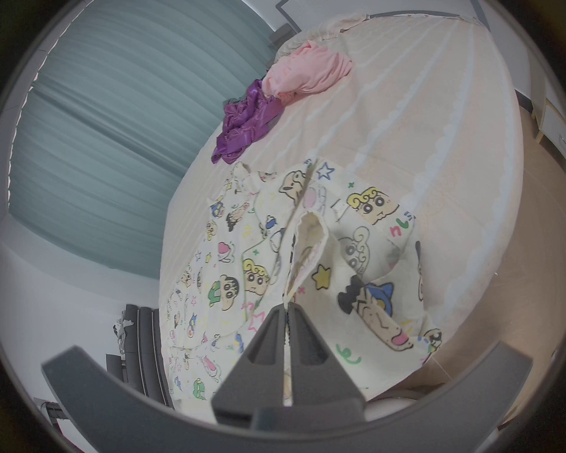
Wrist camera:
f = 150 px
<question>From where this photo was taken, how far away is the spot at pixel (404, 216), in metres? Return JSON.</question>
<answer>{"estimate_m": 0.108}</answer>
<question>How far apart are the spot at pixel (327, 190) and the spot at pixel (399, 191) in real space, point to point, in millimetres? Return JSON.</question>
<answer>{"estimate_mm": 77}</answer>
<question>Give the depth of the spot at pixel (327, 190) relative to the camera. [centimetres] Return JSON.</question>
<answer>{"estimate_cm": 16.9}</answer>
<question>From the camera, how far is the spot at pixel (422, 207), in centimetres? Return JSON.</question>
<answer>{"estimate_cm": 10.4}</answer>
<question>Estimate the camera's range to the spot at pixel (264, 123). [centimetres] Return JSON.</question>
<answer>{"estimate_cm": 32.6}</answer>
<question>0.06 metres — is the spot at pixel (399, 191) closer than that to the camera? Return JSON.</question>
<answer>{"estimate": false}</answer>
